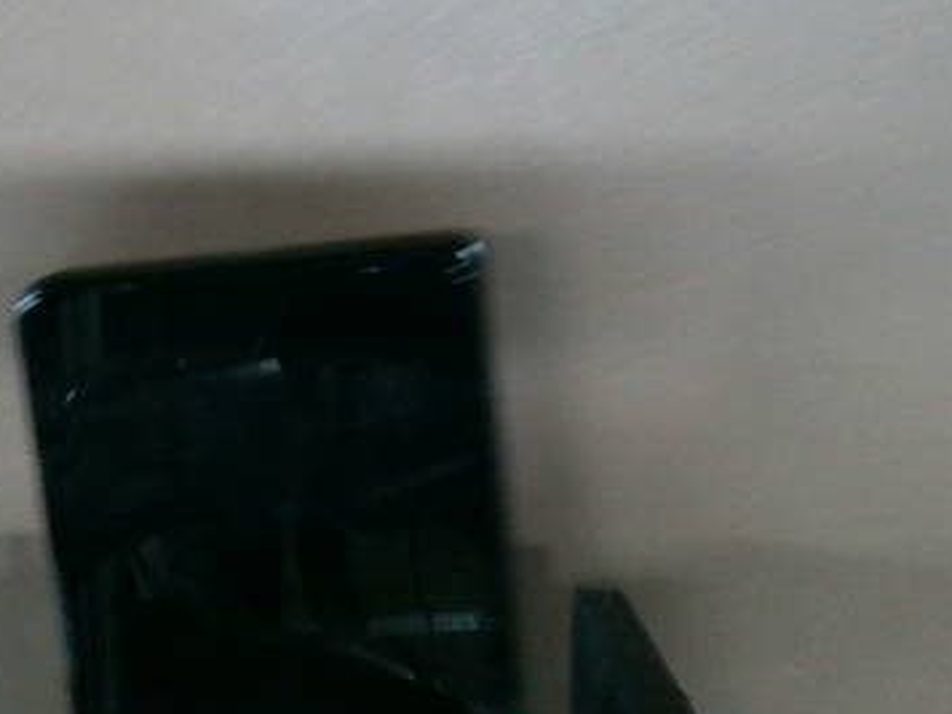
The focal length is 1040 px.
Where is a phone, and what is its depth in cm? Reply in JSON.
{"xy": [274, 477], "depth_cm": 15.5}
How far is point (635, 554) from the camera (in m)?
0.164
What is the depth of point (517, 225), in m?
0.158
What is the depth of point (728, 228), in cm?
15.6
